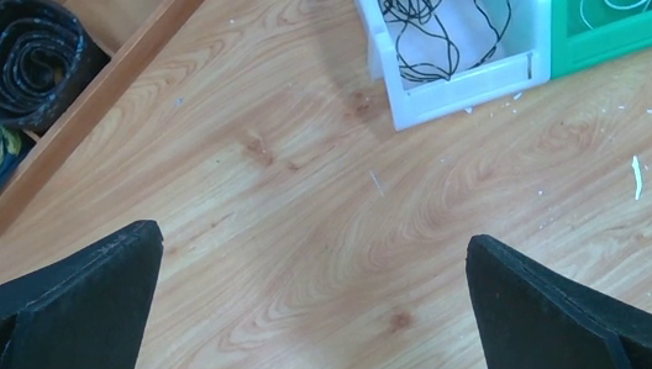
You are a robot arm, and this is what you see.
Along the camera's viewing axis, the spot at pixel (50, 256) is 41 centimetres out.
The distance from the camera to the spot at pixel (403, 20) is 43 centimetres.
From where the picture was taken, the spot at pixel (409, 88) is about 42 centimetres away.
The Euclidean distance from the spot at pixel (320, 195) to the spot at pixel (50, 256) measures 22 centimetres.
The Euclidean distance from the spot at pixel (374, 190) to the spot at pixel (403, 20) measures 14 centimetres.
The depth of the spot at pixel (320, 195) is 41 centimetres.
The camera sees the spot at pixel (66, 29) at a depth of 39 centimetres.
